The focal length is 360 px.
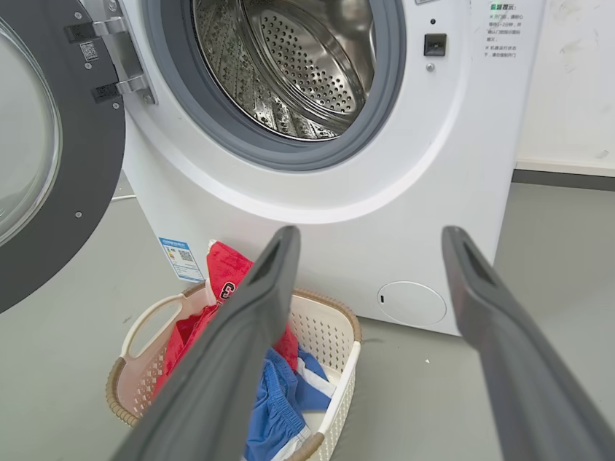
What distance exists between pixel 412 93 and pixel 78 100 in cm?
42.0

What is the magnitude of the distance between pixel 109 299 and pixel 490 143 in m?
0.829

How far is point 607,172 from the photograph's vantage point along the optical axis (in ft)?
2.729

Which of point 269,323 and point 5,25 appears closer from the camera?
point 269,323

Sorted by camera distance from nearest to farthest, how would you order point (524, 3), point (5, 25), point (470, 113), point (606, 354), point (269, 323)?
point (269, 323)
point (524, 3)
point (470, 113)
point (5, 25)
point (606, 354)

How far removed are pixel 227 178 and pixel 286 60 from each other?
1.242 ft

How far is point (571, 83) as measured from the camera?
76.4cm

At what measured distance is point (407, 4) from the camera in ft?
1.119

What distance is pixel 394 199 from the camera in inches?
18.26

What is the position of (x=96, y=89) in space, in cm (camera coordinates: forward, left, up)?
(50.1, 27.3, 18.4)

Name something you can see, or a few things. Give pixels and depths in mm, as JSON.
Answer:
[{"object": "drum", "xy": [286, 53], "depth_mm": 798}]

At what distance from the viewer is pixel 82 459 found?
0.578 meters

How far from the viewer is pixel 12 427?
2.104 ft

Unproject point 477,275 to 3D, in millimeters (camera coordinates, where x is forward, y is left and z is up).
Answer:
(84, -42, -11)

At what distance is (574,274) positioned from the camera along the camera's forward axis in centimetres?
67.3

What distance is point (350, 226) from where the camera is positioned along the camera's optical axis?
0.525 metres

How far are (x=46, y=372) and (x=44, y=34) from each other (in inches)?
22.93

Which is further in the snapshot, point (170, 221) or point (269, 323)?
point (170, 221)
